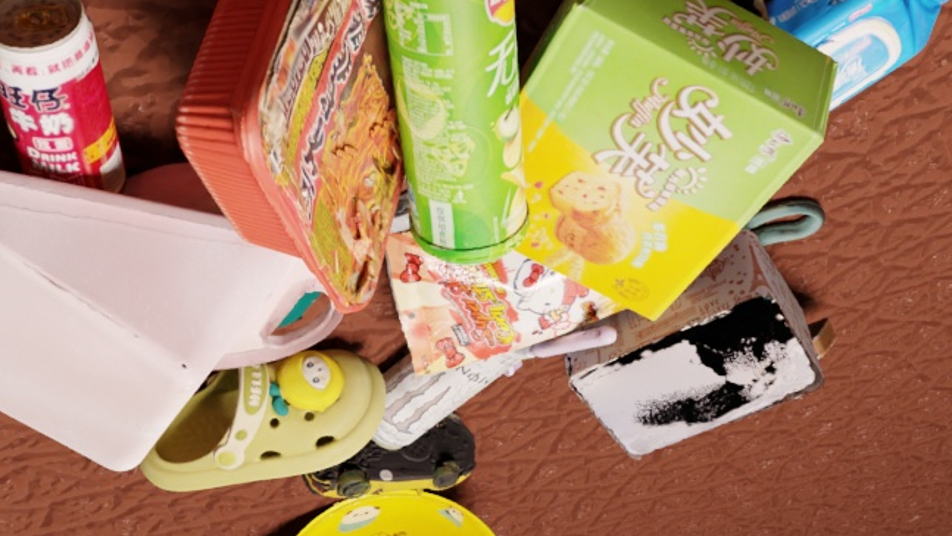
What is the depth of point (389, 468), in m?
1.115
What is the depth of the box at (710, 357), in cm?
111.7
